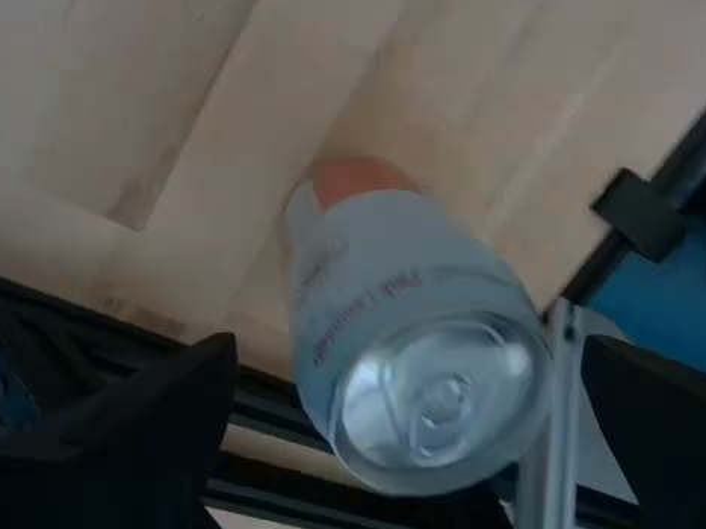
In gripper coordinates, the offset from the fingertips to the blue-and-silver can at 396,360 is 0.6 centimeters to the left, 0.1 centimeters down and 0.1 centimeters forward.
